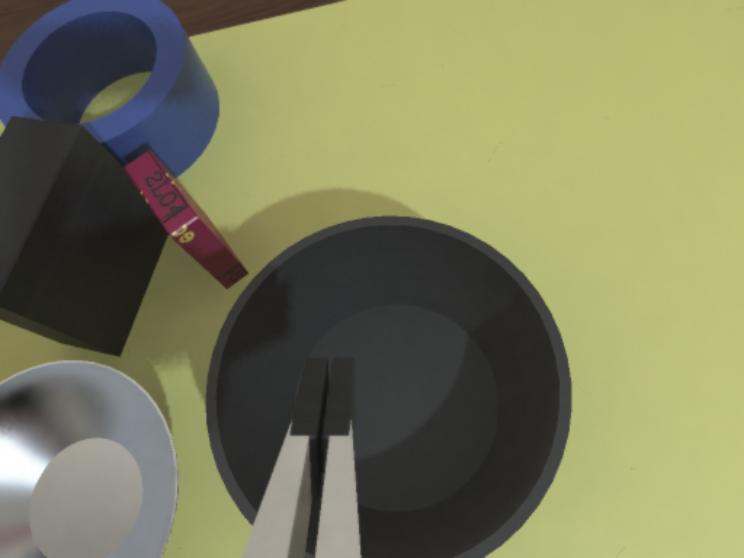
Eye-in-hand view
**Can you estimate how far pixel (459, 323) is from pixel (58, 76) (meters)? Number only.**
0.272

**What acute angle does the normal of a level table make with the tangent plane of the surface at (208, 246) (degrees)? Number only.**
0

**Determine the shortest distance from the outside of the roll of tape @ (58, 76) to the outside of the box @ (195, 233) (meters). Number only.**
0.034

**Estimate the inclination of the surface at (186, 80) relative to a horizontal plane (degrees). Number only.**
90

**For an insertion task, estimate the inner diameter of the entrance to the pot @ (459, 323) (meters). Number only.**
0.127

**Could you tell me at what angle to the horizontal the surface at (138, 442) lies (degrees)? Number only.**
37

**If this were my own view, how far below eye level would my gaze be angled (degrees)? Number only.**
68

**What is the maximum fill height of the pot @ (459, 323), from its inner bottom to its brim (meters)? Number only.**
0.053

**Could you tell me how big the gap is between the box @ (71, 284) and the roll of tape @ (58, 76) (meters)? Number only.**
0.008

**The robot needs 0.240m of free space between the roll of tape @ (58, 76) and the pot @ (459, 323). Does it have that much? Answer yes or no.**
No

